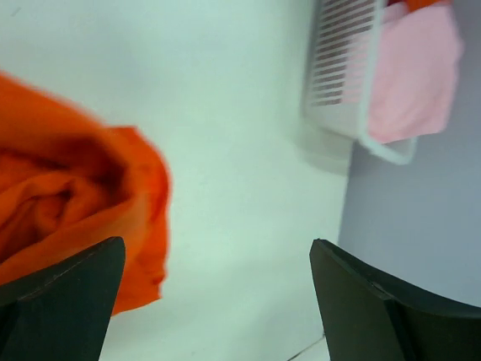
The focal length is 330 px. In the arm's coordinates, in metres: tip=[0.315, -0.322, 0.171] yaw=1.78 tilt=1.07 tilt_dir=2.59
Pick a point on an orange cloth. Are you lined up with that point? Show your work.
Orange cloth: at (56, 183)
Going straight down, the gripper lands at: (104, 216)
Gap right in the picture ≈ -0.018 m
Gap up in the picture ≈ 0.021 m
Picture right, in the arm's axes = (cos(yaw), sin(yaw)) = (cos(1.78), sin(1.78)) = (-0.208, 0.978)
Picture up, in the arm's axes = (-sin(yaw), cos(yaw)) = (-0.978, -0.208)
Move = gap right × picture right + gap up × picture up = -0.018 × (-0.208, 0.978) + 0.021 × (-0.978, -0.208) = (-0.017, -0.022) m
Target = tip + move = (0.315, -0.322) + (-0.017, -0.022) = (0.298, -0.344) m
Distance to move = √((-0.017)² + (-0.022)²) = 0.028 m
Lined up (within 0.02 m)? 0.028 ≥ 0.02, so no
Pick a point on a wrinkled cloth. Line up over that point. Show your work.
Wrinkled cloth: at (421, 46)
Going straight down, the gripper lands at: (104, 216)
Gap right in the picture ≈ 0.407 m
Gap up in the picture ≈ 0.170 m
Picture right, in the arm's axes = (cos(yaw), sin(yaw)) = (cos(1.78), sin(1.78)) = (-0.208, 0.978)
Picture up, in the arm's axes = (-sin(yaw), cos(yaw)) = (-0.978, -0.208)
Move = gap right × picture right + gap up × picture up = 0.407 × (-0.208, 0.978) + 0.170 × (-0.978, -0.208) = (-0.251, 0.363) m
Target = tip + move = (0.315, -0.322) + (-0.251, 0.363) = (0.064, 0.041) m
Distance to move = √((-0.251)² + 0.363²) = 0.441 m
Already lined up (within 0.02 m)? 0.441 ≥ 0.02, so no
